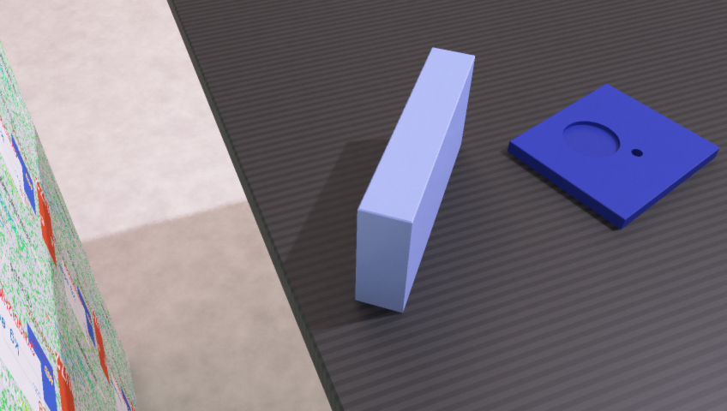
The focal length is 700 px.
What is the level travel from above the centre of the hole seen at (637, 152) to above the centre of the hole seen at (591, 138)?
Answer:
approx. 4 centimeters
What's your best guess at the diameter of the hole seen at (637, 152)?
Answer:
approx. 1 centimeter
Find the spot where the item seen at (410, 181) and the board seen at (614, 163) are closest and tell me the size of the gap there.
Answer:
approx. 4 centimeters
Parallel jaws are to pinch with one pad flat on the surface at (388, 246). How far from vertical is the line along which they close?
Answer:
approx. 90 deg
